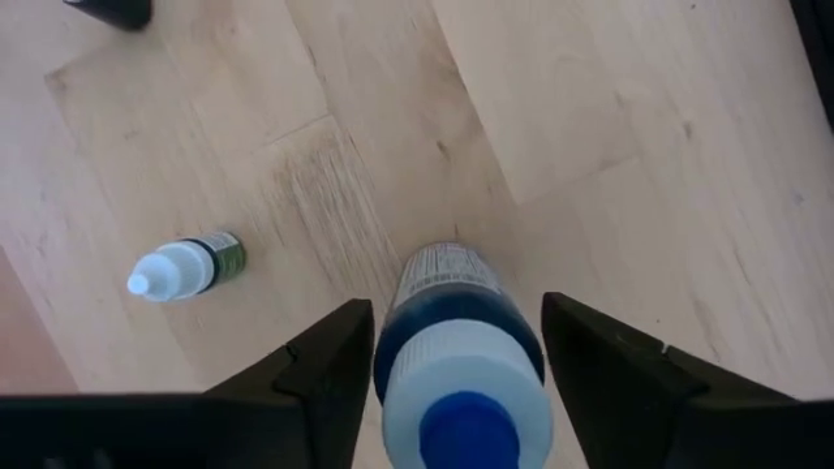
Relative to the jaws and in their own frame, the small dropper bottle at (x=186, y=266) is 8.1 cm left, 0.1 cm up and 2.2 cm forward.
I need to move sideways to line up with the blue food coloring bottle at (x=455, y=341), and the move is 0.4 cm left.
